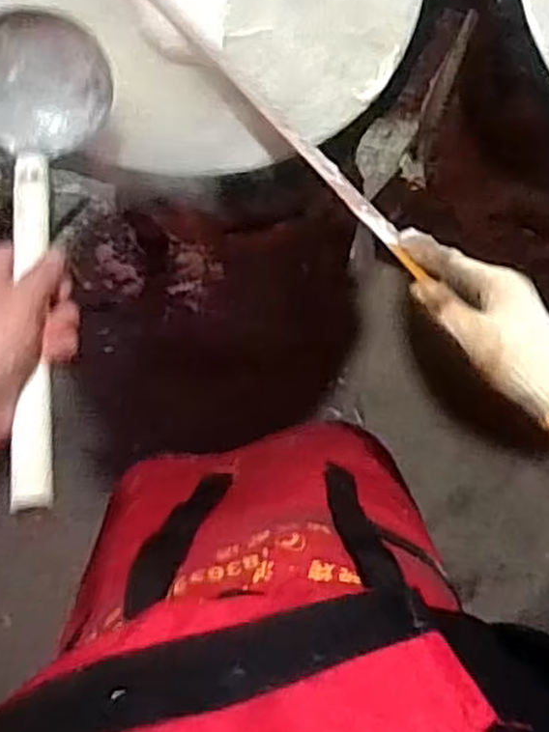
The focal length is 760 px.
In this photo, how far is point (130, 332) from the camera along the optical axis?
4.822 feet

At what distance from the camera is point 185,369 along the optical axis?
1448 millimetres

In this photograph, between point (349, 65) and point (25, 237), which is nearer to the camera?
point (25, 237)

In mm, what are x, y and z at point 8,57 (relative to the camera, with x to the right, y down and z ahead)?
(-179, -209, 514)

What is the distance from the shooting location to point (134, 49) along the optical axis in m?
0.586

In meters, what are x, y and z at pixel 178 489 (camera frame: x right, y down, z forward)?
(-0.100, 0.128, 0.852)

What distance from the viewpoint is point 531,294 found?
1.735ft

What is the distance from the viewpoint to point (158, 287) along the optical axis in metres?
1.453

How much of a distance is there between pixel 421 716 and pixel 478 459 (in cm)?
118.3

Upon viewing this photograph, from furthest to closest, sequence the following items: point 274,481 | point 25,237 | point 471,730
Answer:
point 274,481
point 25,237
point 471,730

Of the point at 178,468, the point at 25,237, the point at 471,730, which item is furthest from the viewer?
the point at 178,468

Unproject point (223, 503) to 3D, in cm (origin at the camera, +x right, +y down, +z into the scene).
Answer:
(-4.3, 12.0, 70.9)

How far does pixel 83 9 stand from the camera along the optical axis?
22.90 inches

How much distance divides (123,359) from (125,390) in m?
0.058

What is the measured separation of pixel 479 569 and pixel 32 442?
122.1 centimetres

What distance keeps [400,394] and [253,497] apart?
0.787m

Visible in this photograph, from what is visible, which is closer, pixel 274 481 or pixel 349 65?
pixel 349 65

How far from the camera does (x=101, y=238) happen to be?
1.434 m

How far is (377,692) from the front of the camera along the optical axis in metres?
0.332

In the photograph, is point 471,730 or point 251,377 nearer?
point 471,730

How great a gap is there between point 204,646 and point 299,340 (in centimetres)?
105.0

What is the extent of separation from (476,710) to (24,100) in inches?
18.21

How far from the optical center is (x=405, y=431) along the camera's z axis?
1.456m
